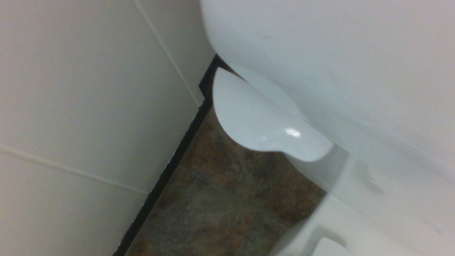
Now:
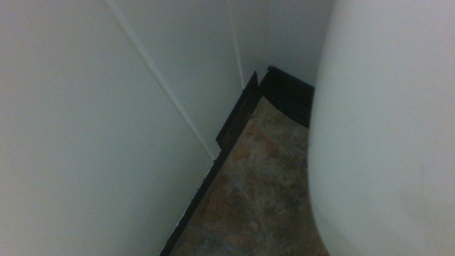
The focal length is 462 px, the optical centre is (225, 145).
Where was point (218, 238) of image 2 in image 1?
[205, 178]
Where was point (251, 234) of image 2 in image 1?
[233, 173]
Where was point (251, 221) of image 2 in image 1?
[234, 163]
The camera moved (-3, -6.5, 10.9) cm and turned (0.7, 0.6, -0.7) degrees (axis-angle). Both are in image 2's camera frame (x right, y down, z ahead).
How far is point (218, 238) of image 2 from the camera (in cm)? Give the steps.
Same point in image 1: (205, 178)
Lens distortion: small
Without the rotation = (205, 178) rotated by (-0.7, -0.6, 0.7) degrees = (200, 183)
Disparity in y = 183 - 238 = -55 px
Pixels from centre = 183 - 145 = 38 px
Depth = (focal length × move down - pixels from centre × move ahead) / disparity = (462 × (-6.5) - 38 × 10.9) / (-55) = (-3003 - 414.2) / (-55) = -3417.2 / (-55) = 62.1 cm
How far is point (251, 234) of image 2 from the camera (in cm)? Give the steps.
Same point in image 1: (233, 173)
Lens distortion: small
Without the rotation = (233, 173) rotated by (-0.7, -0.6, 0.7) degrees = (228, 179)
Disparity in y = 179 - 234 = -55 px
Pixels from centre = 179 - 145 = 34 px
Depth = (focal length × move down - pixels from centre × move ahead) / disparity = (462 × (-6.5) - 34 × 10.9) / (-55) = (-3003 - 370.6) / (-55) = -3373.6 / (-55) = 61.3 cm
